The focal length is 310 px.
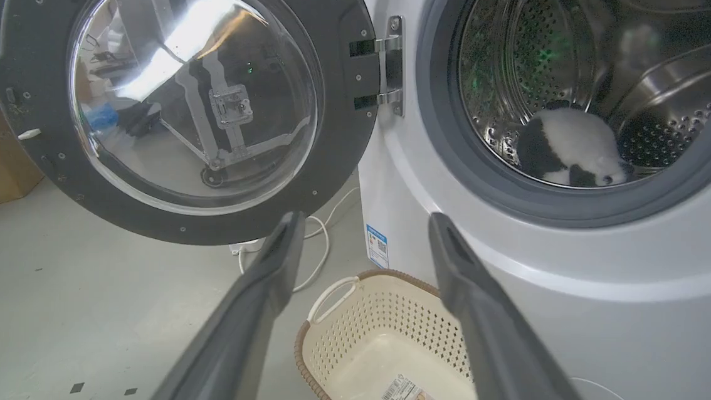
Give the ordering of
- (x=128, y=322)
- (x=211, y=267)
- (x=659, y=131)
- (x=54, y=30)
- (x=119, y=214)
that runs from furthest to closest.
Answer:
(x=211, y=267), (x=128, y=322), (x=659, y=131), (x=119, y=214), (x=54, y=30)

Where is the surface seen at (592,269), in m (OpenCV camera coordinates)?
(0.271, 0.080, 0.340)

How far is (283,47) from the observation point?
0.360 metres

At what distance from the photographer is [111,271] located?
0.871m

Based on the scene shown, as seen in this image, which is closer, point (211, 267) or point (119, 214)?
point (119, 214)

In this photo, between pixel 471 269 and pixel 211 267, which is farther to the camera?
pixel 211 267

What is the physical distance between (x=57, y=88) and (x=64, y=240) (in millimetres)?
1017

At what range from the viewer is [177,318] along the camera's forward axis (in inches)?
27.89

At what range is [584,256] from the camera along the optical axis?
34.3cm

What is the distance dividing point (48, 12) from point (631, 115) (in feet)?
2.827

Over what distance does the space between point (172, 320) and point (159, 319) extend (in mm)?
33

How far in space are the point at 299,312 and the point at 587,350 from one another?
528 millimetres

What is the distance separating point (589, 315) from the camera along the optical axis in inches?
13.60

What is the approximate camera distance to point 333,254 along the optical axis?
83.8cm

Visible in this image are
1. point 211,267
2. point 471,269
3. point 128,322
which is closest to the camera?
point 471,269

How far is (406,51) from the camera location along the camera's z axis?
17.14 inches

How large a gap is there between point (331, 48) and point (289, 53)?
6.5cm

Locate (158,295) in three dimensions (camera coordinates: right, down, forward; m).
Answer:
(-0.505, 0.245, 0.773)

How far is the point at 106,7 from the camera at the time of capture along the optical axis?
1.019ft

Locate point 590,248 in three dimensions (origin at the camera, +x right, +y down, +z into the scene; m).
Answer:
(0.263, 0.054, 0.334)

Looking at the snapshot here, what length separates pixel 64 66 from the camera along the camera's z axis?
0.325 metres

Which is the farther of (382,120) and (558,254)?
(382,120)

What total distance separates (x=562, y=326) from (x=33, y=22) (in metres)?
0.701
